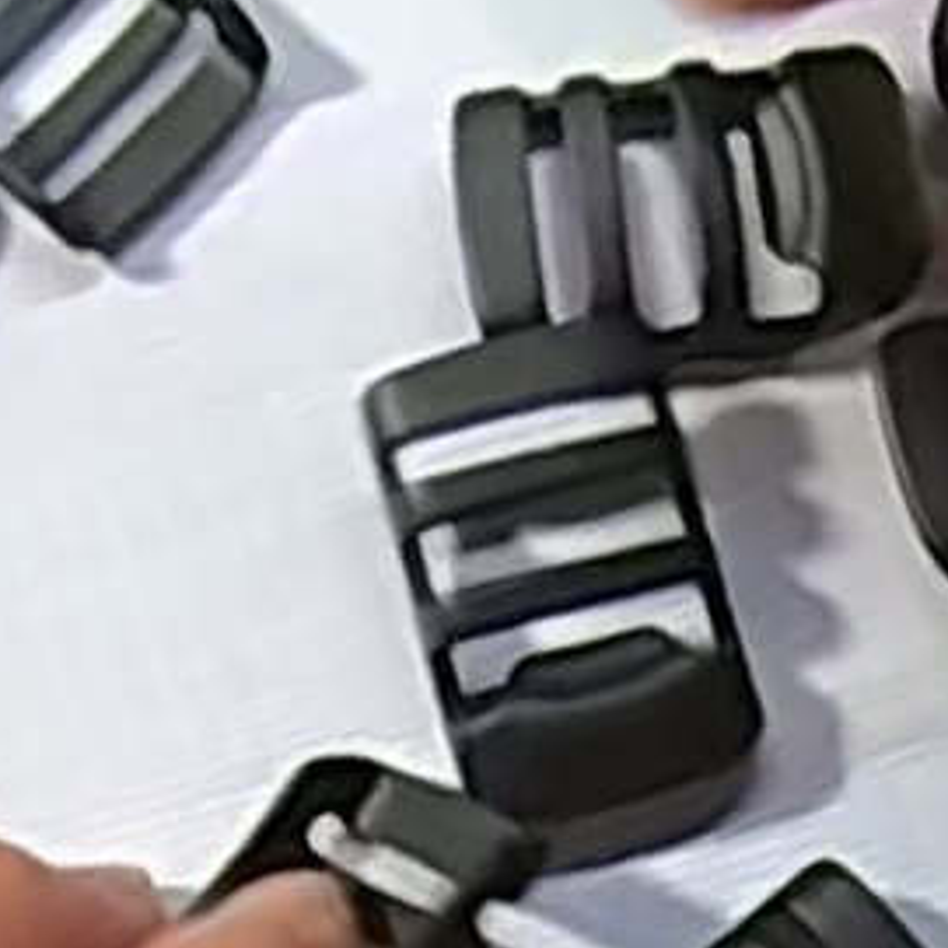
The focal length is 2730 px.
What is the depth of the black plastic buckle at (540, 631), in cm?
22.3
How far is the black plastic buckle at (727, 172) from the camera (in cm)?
23.1
